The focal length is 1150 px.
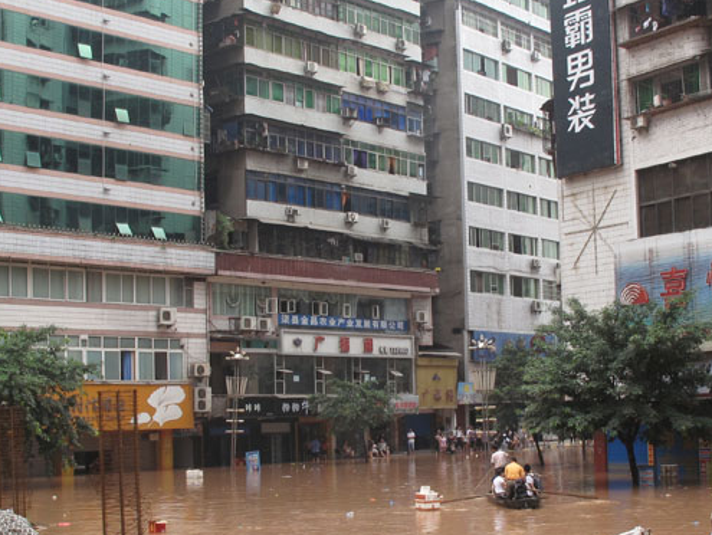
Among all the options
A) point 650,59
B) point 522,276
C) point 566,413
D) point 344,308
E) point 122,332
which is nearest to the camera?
point 566,413

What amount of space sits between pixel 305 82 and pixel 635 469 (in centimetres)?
3114

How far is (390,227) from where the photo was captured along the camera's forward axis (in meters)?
63.3

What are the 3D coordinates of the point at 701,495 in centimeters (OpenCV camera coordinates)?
(964, 637, 3175)

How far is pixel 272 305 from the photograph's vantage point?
56534 millimetres

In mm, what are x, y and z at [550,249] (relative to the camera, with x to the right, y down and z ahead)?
(12813, -1172, 75643)

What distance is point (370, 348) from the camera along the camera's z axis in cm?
6086

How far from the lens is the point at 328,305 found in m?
59.9

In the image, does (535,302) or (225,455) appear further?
(535,302)

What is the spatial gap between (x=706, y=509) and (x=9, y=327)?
29.0 metres

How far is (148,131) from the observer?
50.9 m

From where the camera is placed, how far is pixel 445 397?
215 feet

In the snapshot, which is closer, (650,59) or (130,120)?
(650,59)

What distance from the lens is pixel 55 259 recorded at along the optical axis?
4696 cm

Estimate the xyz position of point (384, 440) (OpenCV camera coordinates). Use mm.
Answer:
(1544, 9311, 61355)

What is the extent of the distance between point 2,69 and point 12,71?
44cm

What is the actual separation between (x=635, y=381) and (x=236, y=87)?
29.4 m

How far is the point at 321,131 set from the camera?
60117 mm

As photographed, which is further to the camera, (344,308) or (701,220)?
(344,308)

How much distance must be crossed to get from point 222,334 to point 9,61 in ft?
51.6

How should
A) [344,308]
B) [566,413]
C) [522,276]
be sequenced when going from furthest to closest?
[522,276] > [344,308] > [566,413]

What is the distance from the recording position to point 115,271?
4983 centimetres

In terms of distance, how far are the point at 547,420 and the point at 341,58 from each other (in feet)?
105
